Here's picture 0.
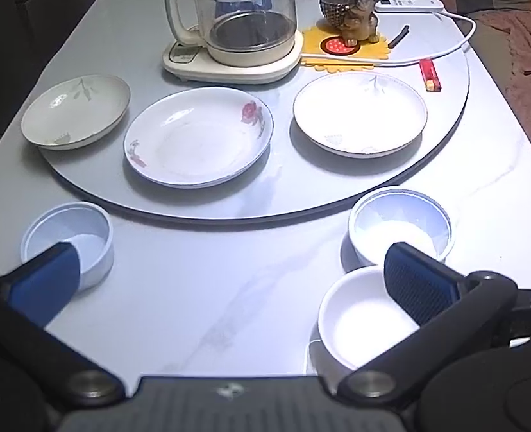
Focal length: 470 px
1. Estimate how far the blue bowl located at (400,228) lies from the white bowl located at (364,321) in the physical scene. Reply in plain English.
Close to 0.141 m.
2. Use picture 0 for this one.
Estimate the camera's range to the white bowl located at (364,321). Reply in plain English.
0.481 m or so.
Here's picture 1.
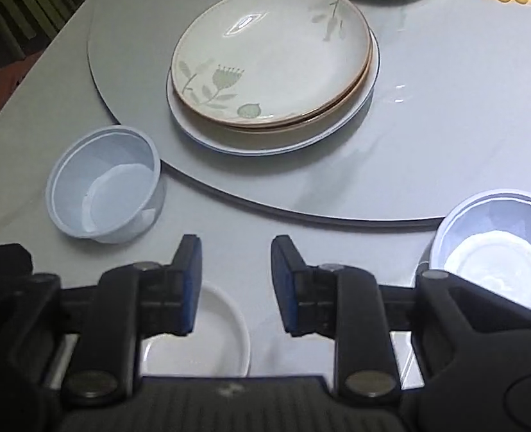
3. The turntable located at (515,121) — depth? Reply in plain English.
Estimated at 0.384 m.
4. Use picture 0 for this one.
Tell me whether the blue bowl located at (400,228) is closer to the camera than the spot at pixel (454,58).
yes
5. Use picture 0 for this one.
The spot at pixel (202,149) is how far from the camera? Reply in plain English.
Approximately 0.637 m.
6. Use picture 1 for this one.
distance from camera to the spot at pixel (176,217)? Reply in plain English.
Close to 0.439 m.
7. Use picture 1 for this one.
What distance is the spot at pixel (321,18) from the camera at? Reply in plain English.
Roughly 0.442 m.
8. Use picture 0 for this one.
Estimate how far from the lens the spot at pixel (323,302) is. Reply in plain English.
I'd say 0.462 m.
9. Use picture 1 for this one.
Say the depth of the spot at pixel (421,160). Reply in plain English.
About 0.390 m.
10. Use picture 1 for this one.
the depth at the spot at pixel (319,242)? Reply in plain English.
About 0.398 m.
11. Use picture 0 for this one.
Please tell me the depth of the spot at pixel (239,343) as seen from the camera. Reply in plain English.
Somewhere near 0.487 m.
